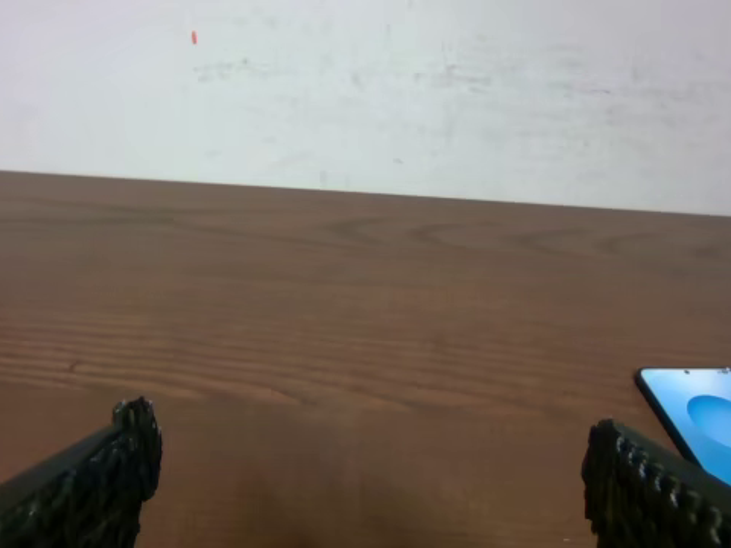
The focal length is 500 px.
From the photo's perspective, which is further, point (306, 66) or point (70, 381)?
point (306, 66)

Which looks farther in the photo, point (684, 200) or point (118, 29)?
point (684, 200)

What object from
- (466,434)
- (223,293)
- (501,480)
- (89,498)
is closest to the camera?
(89,498)

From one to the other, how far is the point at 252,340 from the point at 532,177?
40.0cm

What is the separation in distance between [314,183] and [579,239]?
1.037ft

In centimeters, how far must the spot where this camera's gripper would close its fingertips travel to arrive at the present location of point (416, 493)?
19.9

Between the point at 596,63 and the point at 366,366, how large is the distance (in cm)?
42.1

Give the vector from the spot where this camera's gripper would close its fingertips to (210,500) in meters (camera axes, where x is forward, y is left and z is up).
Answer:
(0.168, 0.083, -0.087)

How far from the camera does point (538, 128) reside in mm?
566

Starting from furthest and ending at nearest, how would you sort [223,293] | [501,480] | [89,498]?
[223,293]
[501,480]
[89,498]

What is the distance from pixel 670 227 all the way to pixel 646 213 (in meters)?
0.04

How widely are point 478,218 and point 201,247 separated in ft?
1.00

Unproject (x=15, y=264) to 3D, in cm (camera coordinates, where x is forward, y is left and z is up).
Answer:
(44.8, 31.6, 0.9)

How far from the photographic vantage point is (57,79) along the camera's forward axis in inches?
22.25

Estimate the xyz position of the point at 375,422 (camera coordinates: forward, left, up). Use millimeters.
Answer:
(313, -6, -94)

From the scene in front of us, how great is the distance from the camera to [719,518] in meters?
0.07

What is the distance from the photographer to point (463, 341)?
0.38m

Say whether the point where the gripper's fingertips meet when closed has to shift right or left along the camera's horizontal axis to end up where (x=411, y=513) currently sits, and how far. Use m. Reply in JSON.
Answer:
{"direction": "right", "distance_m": 0.024}

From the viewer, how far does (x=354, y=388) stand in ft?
1.10

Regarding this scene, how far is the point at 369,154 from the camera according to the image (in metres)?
0.59

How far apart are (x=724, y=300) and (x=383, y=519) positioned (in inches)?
15.40

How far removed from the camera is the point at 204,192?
1.968 feet

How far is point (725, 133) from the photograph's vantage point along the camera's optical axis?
1.833 ft

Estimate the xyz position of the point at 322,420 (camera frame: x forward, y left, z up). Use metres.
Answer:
(0.312, 0.027, -0.093)

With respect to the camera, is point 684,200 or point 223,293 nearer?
point 223,293

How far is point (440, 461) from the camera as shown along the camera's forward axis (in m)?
0.29

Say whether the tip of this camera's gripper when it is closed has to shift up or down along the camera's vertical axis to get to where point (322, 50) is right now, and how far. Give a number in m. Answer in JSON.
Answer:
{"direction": "up", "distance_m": 0.275}
